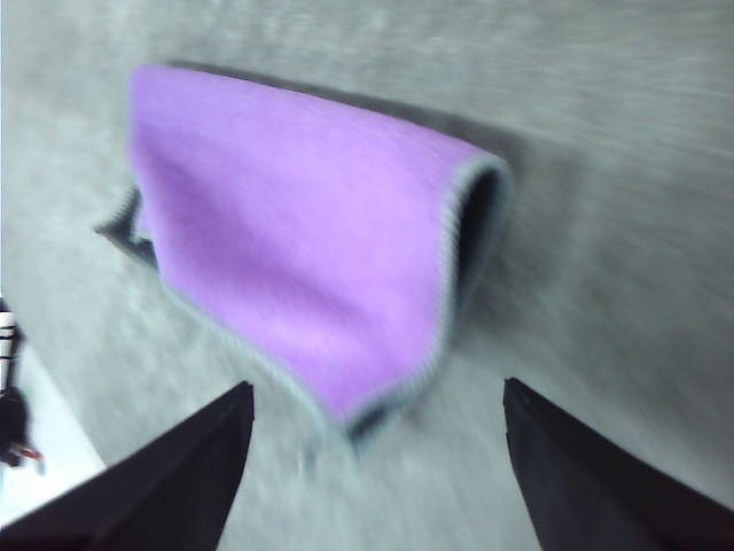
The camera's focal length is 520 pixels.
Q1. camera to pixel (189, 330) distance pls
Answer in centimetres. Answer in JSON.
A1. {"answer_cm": 28.2}

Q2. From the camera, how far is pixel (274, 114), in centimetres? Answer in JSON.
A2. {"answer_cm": 21.3}

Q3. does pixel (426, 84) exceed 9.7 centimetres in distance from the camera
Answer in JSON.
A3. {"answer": true}

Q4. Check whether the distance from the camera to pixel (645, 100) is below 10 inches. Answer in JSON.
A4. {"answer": true}

